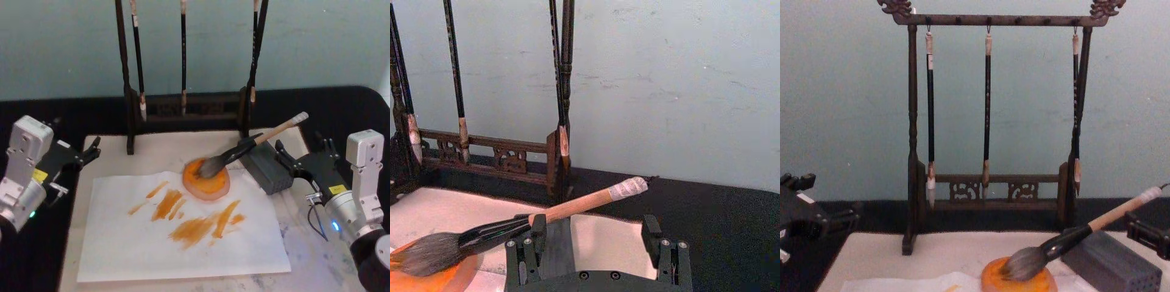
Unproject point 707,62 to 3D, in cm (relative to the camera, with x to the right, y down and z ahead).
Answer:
(20.0, -13.7, 38.5)

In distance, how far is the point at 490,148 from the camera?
0.534 meters

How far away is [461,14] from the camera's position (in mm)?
443

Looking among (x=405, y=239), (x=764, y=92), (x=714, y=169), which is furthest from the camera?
(x=714, y=169)

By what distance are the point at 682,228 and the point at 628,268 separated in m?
0.112

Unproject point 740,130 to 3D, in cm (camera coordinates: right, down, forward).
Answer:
(27.0, -2.6, 41.1)

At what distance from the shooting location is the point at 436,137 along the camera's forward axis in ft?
1.141

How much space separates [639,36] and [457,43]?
1.134 feet

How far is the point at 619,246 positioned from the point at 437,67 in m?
0.493

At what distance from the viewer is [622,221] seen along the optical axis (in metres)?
0.335

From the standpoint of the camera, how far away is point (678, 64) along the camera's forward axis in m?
0.395

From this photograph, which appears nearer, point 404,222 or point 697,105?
point 404,222

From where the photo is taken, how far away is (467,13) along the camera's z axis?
0.440 metres

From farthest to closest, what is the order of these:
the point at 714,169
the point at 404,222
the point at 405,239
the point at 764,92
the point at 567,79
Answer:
the point at 714,169 > the point at 764,92 > the point at 404,222 > the point at 405,239 > the point at 567,79

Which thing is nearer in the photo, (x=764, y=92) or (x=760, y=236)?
(x=760, y=236)

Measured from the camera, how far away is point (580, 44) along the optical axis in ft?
1.368

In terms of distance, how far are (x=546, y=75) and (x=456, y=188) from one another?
0.828 feet

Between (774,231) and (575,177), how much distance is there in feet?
1.026

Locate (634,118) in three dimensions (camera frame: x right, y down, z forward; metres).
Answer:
(0.094, -0.051, 0.442)

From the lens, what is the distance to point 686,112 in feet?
1.376

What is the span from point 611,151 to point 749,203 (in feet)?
0.810

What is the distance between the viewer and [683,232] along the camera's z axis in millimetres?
323

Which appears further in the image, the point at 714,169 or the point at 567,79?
the point at 714,169
